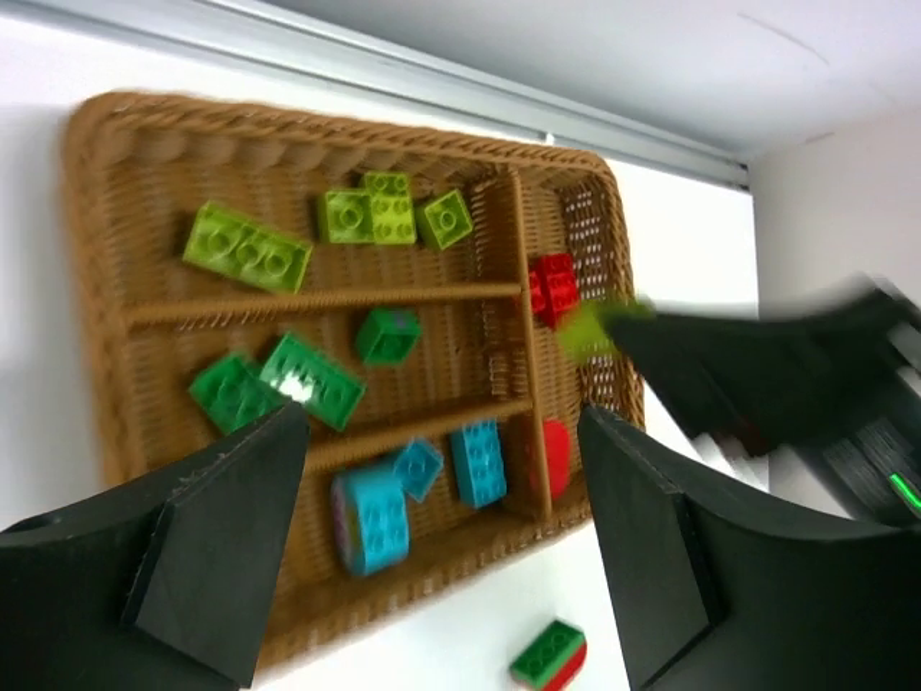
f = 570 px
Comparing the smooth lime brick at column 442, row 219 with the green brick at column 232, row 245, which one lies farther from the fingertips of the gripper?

smooth lime brick

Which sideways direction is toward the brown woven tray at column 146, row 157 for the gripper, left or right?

left

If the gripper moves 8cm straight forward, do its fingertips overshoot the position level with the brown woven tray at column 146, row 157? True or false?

false

